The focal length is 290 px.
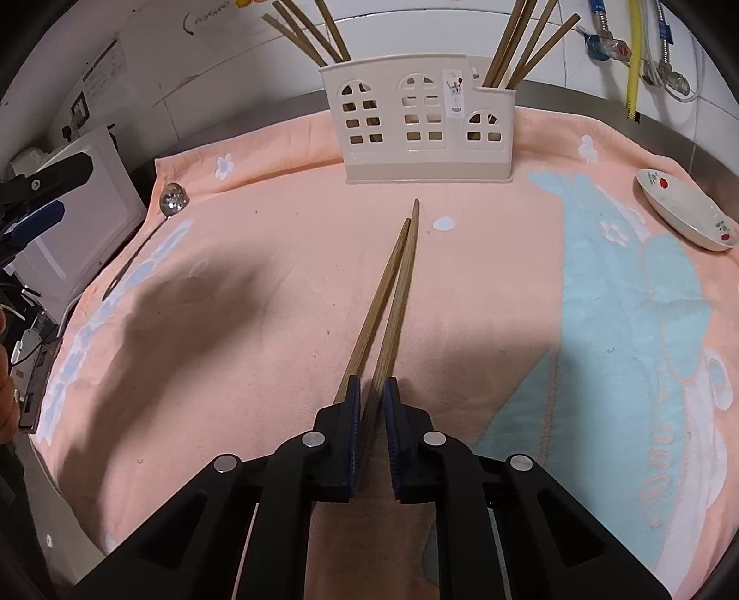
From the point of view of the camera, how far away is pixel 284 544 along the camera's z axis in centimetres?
4.1

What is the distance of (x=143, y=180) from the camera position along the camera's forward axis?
0.41 meters

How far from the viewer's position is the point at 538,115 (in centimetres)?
25.7

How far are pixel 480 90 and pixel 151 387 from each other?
14.57 inches

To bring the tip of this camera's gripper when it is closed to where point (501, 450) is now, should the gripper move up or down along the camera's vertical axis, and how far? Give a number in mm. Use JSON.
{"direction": "down", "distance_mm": 23}

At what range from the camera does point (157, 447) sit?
0.12 metres

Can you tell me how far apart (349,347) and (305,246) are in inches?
4.45

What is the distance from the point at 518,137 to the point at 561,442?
0.37 metres

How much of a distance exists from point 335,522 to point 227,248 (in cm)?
25.8

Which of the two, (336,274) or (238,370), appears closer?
(238,370)

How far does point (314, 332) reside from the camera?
16.7 centimetres

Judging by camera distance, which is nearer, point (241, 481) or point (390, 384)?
point (241, 481)

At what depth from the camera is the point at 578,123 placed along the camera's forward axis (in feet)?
0.80

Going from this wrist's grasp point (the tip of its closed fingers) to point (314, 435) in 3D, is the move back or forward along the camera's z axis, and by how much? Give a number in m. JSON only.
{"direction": "back", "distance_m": 0.049}

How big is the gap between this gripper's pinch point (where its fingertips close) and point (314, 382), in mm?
33

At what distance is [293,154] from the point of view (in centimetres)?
34.5

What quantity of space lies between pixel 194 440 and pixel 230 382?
4.3cm

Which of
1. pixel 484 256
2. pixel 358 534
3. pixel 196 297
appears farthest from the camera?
pixel 196 297

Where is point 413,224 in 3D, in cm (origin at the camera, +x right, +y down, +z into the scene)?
(3.6, -7.3, 22.1)

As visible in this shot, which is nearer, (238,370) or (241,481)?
(241,481)

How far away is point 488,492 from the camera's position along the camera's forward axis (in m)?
0.06

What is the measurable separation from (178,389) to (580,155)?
52.2 centimetres

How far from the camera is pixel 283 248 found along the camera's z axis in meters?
0.23

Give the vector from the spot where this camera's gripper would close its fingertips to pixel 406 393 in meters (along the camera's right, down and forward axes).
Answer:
(0.017, 0.002, 0.003)

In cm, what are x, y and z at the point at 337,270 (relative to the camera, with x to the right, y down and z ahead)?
(-2.2, -3.1, 20.1)

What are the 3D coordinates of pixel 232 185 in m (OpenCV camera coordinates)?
(-0.218, -0.206, 0.384)

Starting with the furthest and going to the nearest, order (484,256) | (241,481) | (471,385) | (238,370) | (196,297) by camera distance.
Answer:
(196,297)
(484,256)
(238,370)
(471,385)
(241,481)
